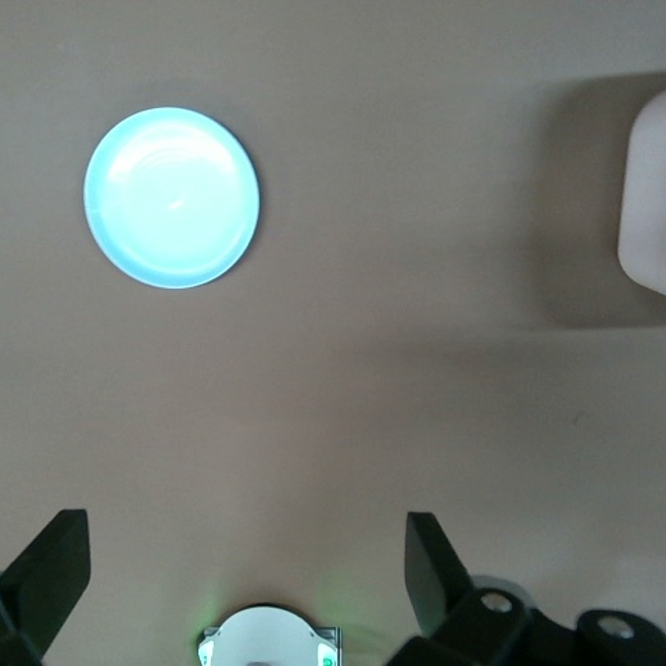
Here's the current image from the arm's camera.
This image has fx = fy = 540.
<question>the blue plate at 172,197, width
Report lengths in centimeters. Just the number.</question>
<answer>18.5</answer>
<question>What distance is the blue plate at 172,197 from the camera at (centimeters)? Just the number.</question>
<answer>57.4</answer>
